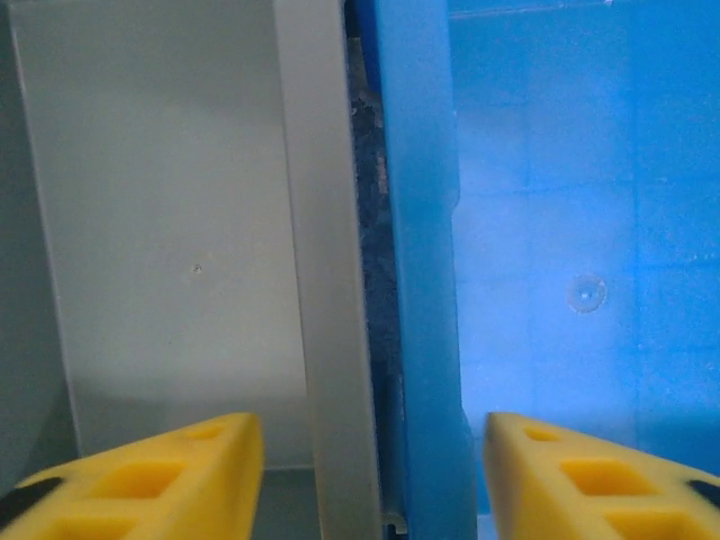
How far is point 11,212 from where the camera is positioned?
0.178 metres

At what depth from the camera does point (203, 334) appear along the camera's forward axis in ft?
0.623

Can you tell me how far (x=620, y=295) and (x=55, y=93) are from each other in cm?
24.6

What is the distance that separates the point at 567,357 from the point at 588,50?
12.1 cm

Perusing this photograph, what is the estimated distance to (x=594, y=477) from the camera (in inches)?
2.74

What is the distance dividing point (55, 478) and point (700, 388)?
8.41 inches

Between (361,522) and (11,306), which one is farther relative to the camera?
(11,306)

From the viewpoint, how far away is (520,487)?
7.1cm

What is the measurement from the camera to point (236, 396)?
19.2 cm

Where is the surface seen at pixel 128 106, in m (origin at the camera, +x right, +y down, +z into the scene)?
(-0.098, -0.068, 0.181)

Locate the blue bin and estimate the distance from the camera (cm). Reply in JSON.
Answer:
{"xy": [563, 225], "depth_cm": 17.6}

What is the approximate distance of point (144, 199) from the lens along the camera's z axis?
18.5 centimetres

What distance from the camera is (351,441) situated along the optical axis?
78mm

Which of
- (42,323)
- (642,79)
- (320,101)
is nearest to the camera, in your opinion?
(320,101)

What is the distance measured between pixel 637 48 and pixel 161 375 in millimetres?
235

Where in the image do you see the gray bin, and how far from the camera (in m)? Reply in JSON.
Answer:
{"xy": [169, 225], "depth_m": 0.186}

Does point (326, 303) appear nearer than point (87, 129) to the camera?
Yes

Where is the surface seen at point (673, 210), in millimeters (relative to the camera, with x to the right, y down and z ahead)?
(121, -23, 171)

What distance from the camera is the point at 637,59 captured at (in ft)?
0.548
